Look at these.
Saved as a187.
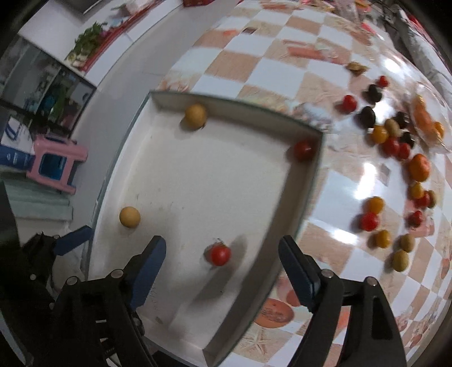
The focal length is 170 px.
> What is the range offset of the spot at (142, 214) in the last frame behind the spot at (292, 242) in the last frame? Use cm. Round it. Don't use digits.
ten centimetres
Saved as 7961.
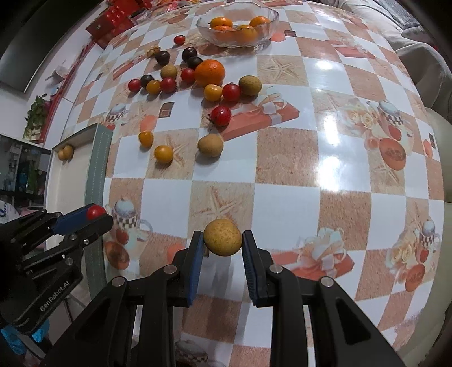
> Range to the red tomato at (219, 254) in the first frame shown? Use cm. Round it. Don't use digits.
fifteen centimetres
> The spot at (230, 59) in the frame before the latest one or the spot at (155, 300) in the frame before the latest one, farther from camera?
the spot at (230, 59) in the frame before the latest one
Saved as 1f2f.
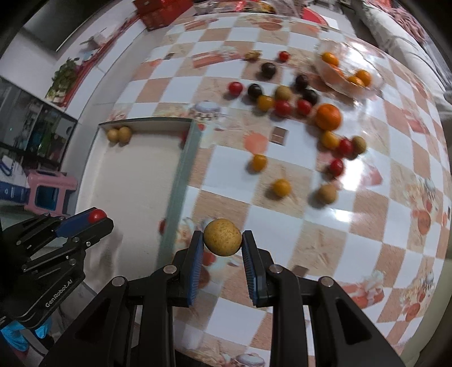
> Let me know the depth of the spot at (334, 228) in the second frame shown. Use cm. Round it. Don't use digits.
fifteen centimetres
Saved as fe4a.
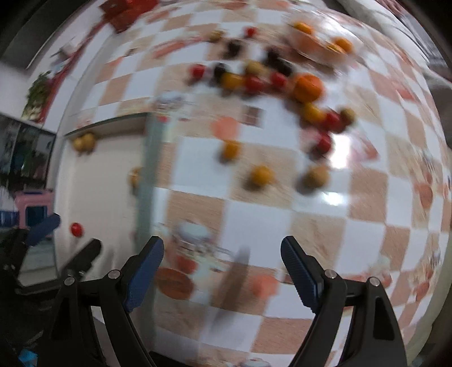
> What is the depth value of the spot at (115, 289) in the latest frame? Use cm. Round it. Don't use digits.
six centimetres
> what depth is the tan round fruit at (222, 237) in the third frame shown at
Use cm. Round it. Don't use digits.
eleven centimetres
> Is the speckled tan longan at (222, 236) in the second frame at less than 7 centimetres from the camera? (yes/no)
no
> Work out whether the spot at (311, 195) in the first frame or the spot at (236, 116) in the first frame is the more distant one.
the spot at (236, 116) in the first frame
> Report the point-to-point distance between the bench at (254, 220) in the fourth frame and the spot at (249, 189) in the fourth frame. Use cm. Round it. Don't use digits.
three centimetres
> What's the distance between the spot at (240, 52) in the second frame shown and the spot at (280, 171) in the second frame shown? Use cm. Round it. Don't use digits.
nineteen centimetres
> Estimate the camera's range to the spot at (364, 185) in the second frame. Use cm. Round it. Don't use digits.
fourteen centimetres
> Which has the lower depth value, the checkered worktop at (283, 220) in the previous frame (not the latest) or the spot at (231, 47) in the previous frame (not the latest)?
the checkered worktop at (283, 220) in the previous frame (not the latest)
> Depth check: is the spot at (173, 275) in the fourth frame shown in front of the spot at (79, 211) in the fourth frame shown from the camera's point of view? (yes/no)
yes
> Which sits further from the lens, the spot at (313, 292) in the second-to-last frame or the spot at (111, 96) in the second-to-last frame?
the spot at (111, 96) in the second-to-last frame
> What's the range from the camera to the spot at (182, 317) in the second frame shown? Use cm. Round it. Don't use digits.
seventeen centimetres
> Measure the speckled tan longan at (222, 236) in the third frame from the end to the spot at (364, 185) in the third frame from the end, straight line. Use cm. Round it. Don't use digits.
sixteen centimetres
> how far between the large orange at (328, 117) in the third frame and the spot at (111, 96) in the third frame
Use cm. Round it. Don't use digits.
one hundred sixty-nine centimetres
